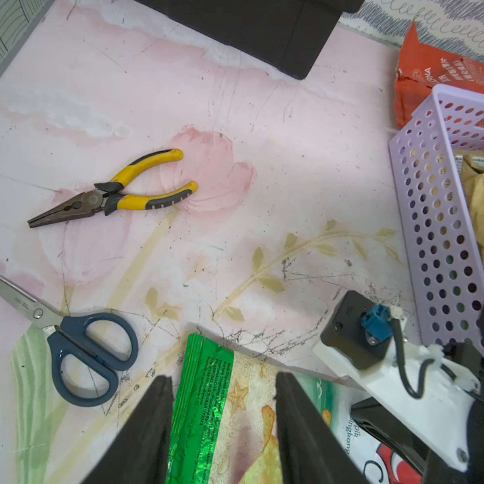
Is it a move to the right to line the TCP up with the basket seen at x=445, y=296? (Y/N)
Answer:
Y
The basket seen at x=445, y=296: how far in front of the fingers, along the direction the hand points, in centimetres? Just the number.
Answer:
15.2
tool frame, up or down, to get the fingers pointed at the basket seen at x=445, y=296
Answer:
down
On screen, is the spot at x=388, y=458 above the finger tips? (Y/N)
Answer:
N
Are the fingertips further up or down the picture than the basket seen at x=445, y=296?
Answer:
down
